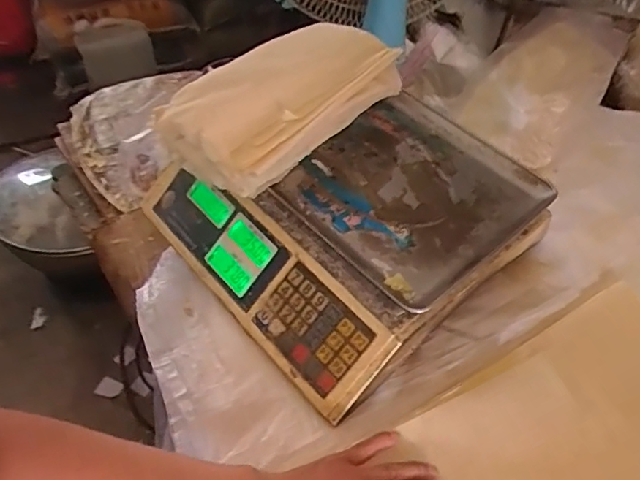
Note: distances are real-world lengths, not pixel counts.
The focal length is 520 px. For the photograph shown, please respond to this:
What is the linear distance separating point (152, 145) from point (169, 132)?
0.898ft

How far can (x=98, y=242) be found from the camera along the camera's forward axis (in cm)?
71.7

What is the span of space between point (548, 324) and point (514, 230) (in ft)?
0.415

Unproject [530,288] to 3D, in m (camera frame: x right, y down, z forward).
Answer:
(0.236, 0.055, 0.565)

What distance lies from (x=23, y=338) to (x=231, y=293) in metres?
0.809

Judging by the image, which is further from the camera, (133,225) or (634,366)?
(133,225)

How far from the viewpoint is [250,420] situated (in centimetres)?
46.1

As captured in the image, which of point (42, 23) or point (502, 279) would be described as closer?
point (502, 279)

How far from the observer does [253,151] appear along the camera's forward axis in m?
0.447

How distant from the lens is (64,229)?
103.3 cm

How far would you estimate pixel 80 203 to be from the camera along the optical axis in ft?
2.642

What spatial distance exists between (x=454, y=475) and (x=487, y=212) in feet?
0.813

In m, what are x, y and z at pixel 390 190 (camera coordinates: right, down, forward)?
(0.074, -0.051, 0.529)

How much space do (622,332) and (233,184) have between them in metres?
0.429

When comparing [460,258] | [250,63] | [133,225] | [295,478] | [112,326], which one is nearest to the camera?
[295,478]

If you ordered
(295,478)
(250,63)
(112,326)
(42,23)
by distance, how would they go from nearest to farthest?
(295,478) < (250,63) < (112,326) < (42,23)

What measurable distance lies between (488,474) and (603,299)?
0.820ft

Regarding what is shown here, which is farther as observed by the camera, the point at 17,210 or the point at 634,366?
the point at 17,210

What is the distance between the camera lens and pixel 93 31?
142.5cm

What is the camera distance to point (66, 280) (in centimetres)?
117.6

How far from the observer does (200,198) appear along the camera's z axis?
0.573 m

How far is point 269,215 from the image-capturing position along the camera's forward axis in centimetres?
53.2

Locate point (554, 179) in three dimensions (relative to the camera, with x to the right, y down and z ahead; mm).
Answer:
(311, -81, 669)
